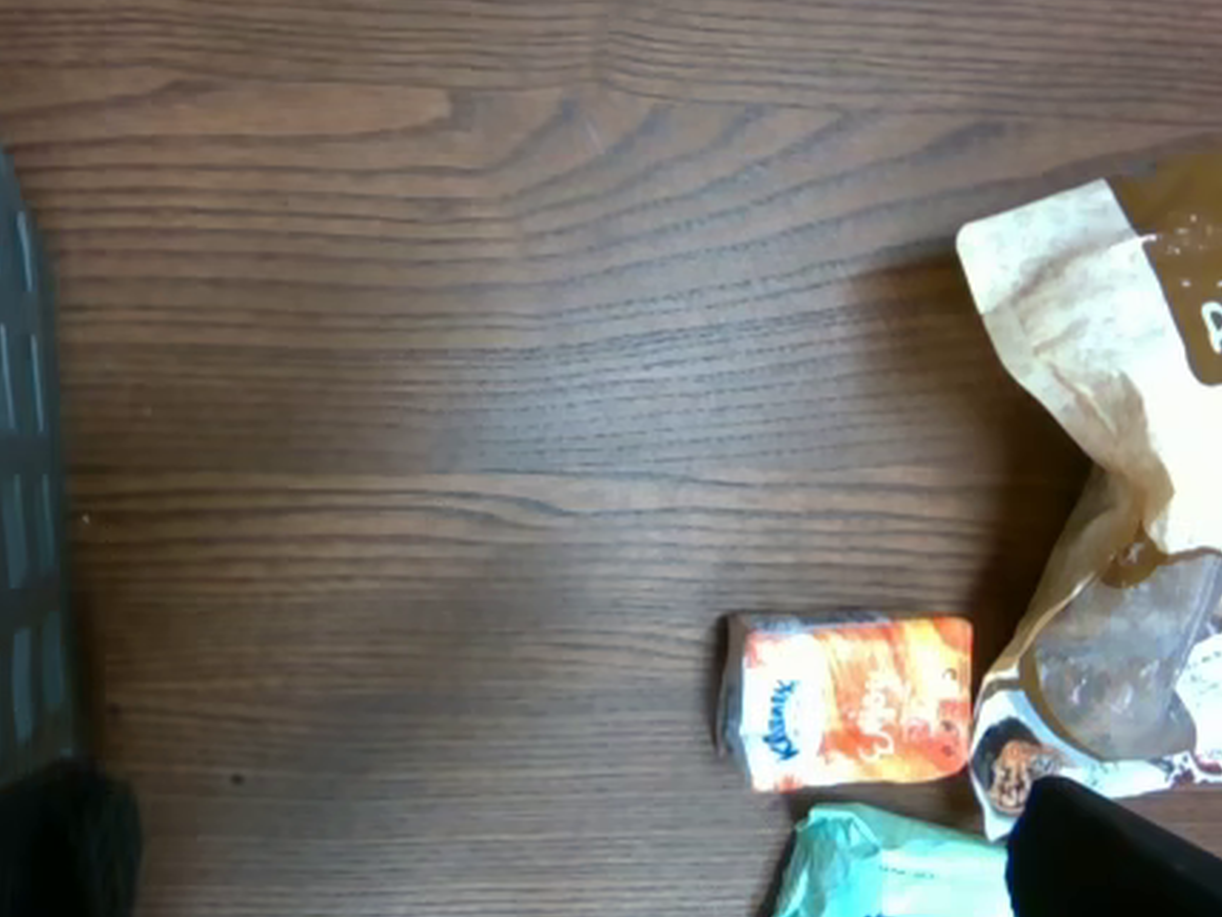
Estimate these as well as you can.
Query: Would you mind estimating how wide the snack bag at (x=843, y=684) is? A rough figure will do. Spell it out.
Result: Fifty-two millimetres.
Query: How long would the snack bag at (x=843, y=684) be if I held it up to a ruler? A rough figure will do. Spell it out.
Result: Seventy-nine millimetres.
Query: The tan Pantree pouch at (x=1186, y=287) is how far from the snack bag at (x=843, y=684)? A rough figure will do. Spell it out.
Result: One hundred forty-seven millimetres.
Query: Which of the snack bag at (x=843, y=684) and the tan Pantree pouch is the camera farther from?
Result: The snack bag.
